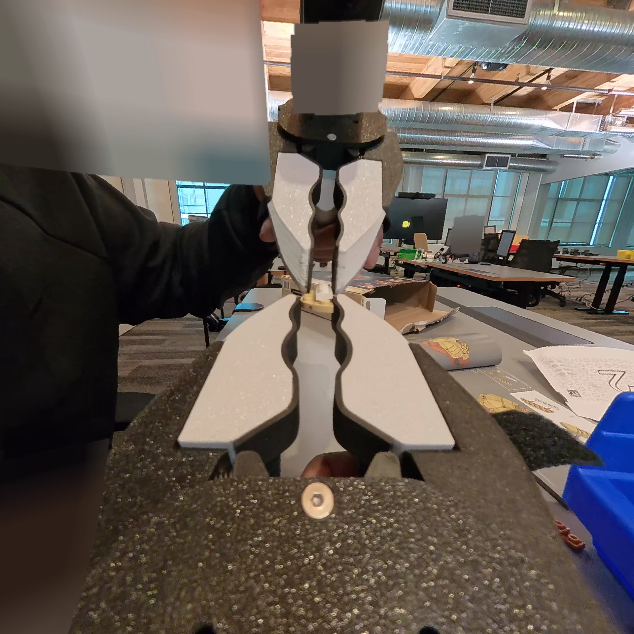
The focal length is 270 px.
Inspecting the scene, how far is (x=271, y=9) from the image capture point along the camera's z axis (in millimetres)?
2481

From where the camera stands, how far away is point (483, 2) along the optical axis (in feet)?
6.566

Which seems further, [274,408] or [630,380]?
[630,380]

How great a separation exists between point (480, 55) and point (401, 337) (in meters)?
3.645

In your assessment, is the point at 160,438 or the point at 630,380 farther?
the point at 630,380

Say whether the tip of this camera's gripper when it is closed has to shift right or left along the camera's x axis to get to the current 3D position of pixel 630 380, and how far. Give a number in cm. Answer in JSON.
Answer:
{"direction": "right", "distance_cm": 39.5}

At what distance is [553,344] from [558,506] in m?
0.396

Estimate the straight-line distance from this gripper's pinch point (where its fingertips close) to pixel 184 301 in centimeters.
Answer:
30.1

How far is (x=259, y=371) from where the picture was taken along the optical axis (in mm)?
83

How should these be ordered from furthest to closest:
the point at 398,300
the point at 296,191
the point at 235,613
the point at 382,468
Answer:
1. the point at 398,300
2. the point at 296,191
3. the point at 382,468
4. the point at 235,613

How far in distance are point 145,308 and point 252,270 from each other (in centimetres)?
15.5

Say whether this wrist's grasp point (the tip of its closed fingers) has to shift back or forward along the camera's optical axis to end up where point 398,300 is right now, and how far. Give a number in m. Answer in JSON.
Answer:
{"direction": "forward", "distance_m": 0.595}

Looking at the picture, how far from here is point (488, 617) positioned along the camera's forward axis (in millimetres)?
38

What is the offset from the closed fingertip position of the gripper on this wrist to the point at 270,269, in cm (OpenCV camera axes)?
(-34.4, -34.5, 184.6)

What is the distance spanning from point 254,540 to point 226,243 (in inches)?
12.43

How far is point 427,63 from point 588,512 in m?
5.165

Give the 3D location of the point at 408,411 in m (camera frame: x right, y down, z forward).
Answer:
(0.024, 0.025, 0.071)

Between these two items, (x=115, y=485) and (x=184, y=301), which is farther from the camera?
(x=184, y=301)

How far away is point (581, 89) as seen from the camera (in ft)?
11.830

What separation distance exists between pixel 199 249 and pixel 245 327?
0.933 feet

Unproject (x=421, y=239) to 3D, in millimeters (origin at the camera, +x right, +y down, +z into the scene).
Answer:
(1423, -1058, 3633)

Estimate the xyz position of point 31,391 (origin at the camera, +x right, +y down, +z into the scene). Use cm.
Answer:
(-20.9, 5.5, 19.4)

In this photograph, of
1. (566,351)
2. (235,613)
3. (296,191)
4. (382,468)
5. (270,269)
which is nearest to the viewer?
(235,613)

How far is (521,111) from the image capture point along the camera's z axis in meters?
4.336

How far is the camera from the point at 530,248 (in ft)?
9.499

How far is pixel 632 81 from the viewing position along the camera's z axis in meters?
3.559

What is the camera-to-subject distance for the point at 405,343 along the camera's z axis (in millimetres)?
95
